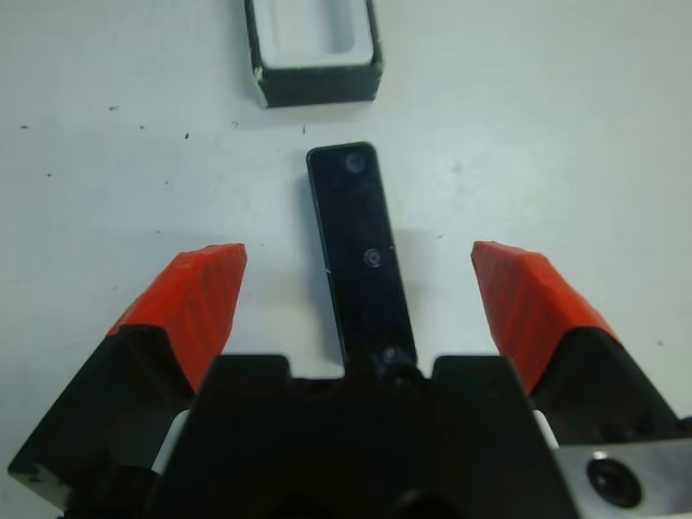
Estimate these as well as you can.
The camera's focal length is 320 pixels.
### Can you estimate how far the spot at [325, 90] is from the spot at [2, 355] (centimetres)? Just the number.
15.6

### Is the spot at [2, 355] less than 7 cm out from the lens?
No

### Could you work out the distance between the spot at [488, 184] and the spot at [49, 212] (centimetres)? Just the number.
17.6

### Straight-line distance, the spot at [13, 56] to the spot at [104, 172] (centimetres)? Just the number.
6.4

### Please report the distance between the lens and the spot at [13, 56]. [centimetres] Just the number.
12.1

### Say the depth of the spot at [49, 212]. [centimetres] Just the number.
11.9

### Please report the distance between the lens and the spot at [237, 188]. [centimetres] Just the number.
12.9

